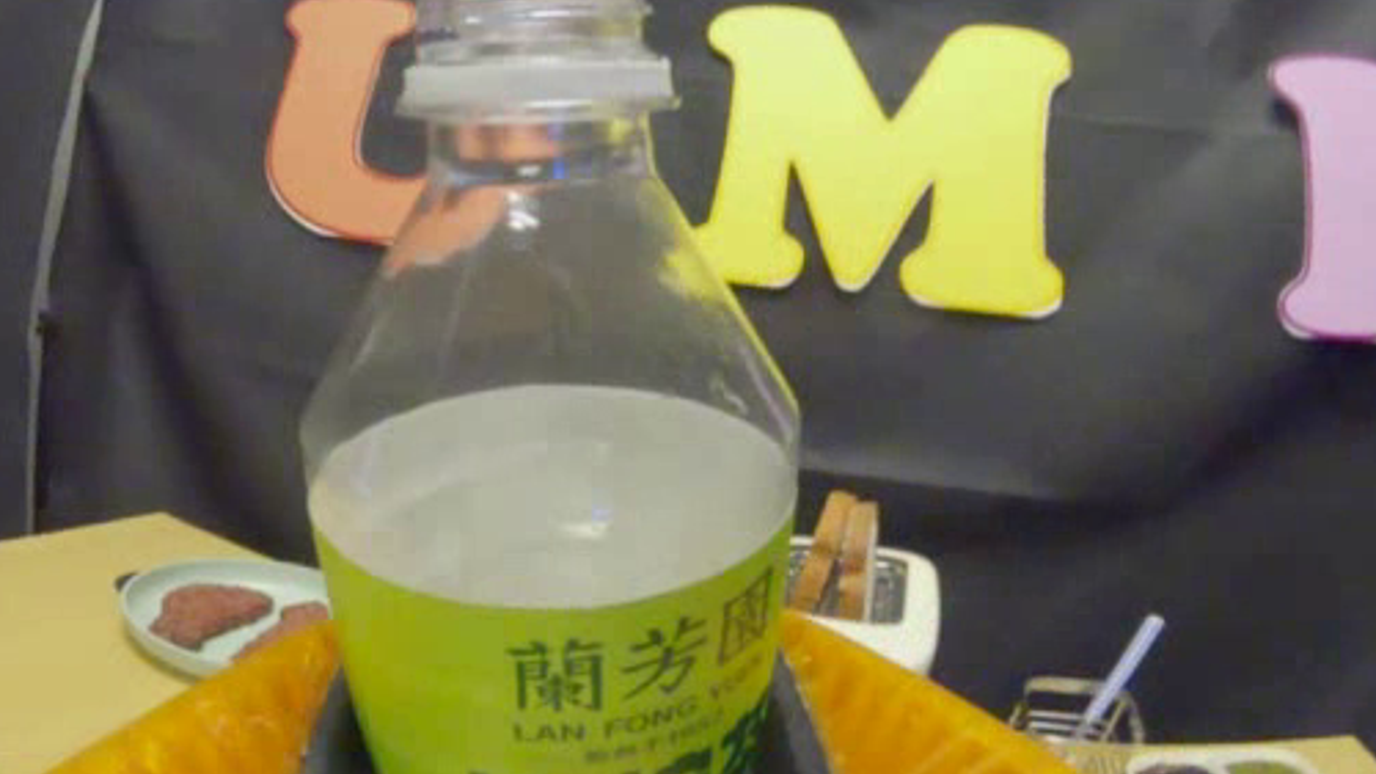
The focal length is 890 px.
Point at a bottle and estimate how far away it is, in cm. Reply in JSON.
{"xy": [554, 428], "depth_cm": 9.5}
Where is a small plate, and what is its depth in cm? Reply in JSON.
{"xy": [295, 585], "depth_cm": 67.7}
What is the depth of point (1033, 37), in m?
0.707
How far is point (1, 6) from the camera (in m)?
0.877
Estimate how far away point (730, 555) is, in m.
0.097
